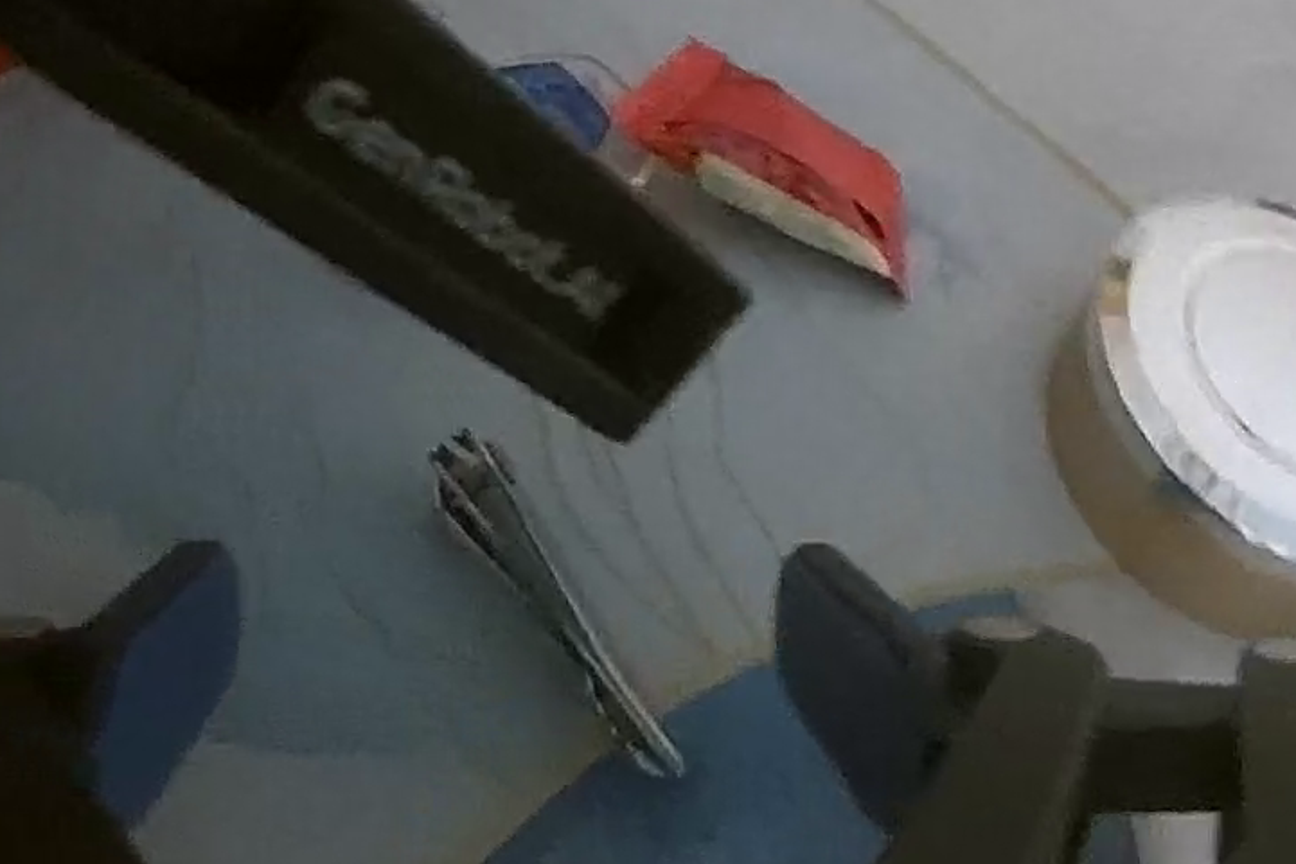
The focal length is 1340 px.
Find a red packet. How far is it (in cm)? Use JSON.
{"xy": [719, 123], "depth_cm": 22.6}
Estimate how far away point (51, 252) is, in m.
0.222
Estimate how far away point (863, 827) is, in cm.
16.4
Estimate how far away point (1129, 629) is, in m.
0.185
